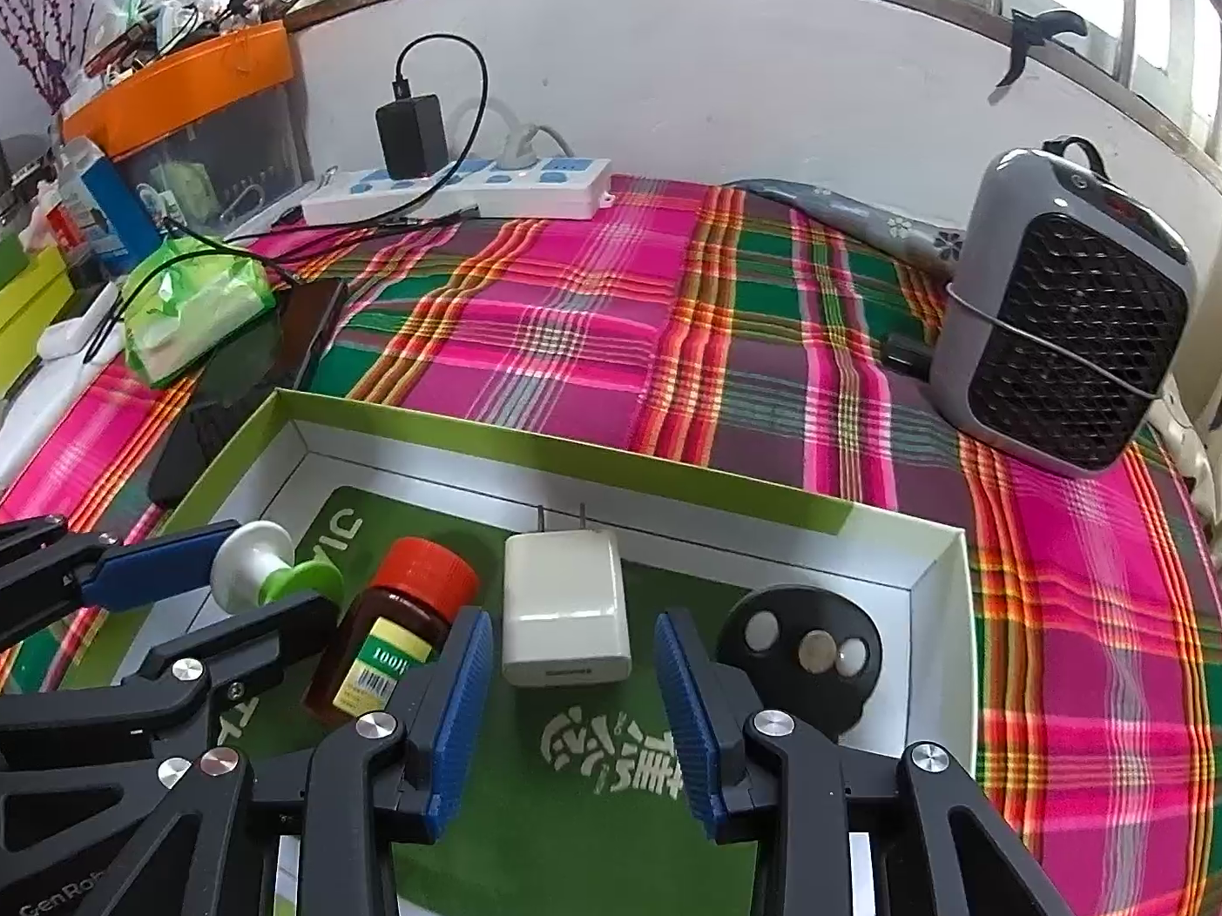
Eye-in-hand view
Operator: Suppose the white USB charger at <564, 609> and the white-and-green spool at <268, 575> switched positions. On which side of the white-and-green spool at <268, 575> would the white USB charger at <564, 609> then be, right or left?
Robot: Left.
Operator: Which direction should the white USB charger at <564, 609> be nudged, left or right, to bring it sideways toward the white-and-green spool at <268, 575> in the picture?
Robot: Left.
